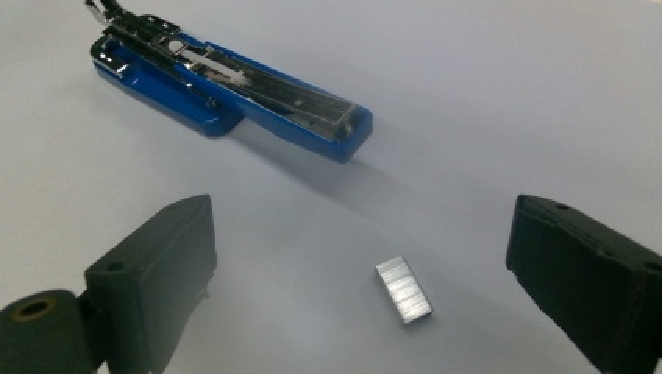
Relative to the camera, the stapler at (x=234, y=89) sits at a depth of 16.6 cm.
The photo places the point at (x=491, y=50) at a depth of 20.2 cm.
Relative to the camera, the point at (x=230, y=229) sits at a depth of 16.1 cm.
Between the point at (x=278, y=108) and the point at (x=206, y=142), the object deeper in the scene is the point at (x=206, y=142).
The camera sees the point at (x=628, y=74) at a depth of 17.8 cm.
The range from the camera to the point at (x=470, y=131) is 17.3 cm.
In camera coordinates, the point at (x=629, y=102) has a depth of 16.8 cm.
